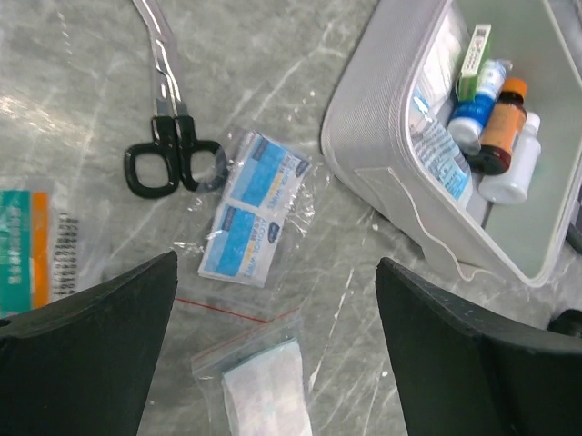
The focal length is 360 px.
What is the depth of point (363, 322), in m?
0.318
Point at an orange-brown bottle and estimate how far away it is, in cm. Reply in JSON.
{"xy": [506, 123], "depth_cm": 34.3}
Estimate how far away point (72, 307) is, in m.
0.088
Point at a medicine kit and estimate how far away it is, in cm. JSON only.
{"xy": [512, 242], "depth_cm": 36.5}
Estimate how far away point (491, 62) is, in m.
0.346
